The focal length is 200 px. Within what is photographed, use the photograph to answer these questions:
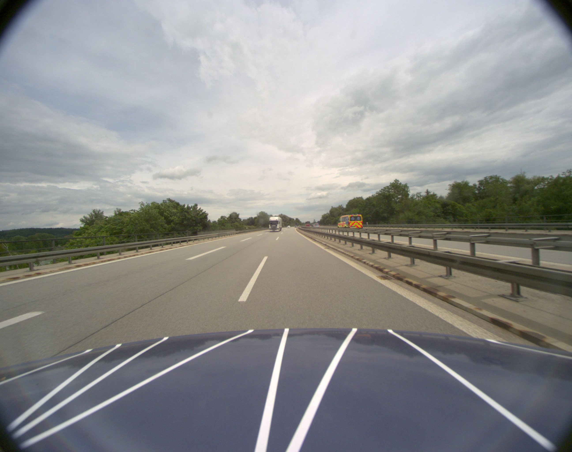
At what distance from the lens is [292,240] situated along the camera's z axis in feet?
71.9

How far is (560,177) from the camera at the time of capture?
134ft

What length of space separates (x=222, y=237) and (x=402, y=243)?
81.4 ft

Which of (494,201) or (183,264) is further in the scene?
(494,201)

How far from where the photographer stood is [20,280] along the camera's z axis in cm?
667

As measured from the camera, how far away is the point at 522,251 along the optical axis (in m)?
4.28

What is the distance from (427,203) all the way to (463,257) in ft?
185

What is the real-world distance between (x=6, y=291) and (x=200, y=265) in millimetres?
5275

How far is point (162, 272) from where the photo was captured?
7734 mm

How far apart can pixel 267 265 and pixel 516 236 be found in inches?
683

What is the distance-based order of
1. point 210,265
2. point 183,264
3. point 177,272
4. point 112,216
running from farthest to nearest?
point 112,216 > point 183,264 > point 210,265 > point 177,272

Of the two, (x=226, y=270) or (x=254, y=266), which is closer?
(x=226, y=270)

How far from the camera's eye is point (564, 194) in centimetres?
4003

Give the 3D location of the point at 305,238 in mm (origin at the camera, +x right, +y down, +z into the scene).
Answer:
(2130, 1202, 23743)

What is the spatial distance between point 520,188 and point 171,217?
11447 cm

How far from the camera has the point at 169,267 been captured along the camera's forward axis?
862 cm

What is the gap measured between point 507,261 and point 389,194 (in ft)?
212

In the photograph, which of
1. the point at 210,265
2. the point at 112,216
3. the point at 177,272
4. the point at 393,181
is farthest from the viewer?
the point at 393,181

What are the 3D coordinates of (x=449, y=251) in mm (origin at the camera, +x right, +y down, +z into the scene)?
(6359, 920, 7862)

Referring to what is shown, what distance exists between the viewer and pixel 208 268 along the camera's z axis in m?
8.26

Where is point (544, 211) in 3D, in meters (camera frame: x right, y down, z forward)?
(55.65, -3.59, 43.48)

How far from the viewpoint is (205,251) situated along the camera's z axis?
13.9 m
